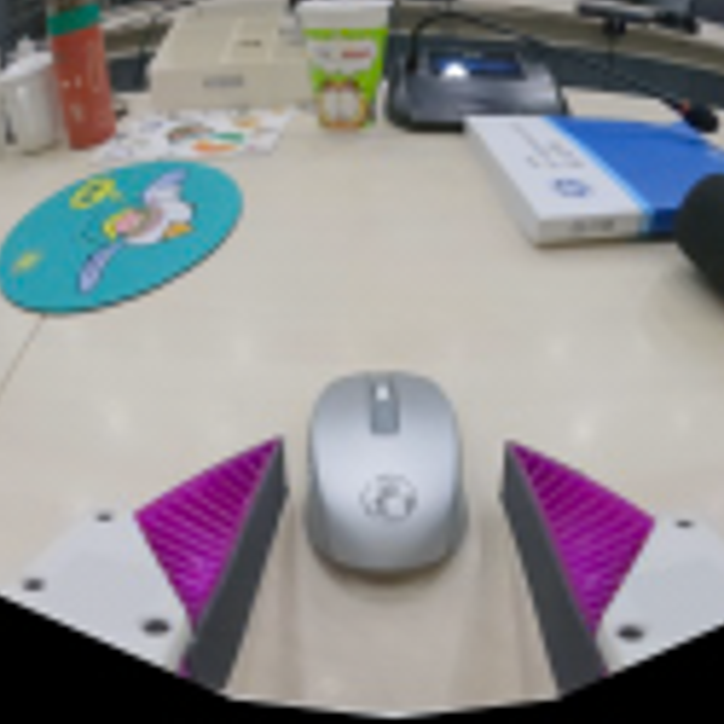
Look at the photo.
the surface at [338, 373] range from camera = 0.26 m
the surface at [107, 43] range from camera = 1.39 m
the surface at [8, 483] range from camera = 0.20 m
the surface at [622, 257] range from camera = 0.32 m
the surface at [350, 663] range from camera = 0.16 m
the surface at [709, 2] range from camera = 2.09 m
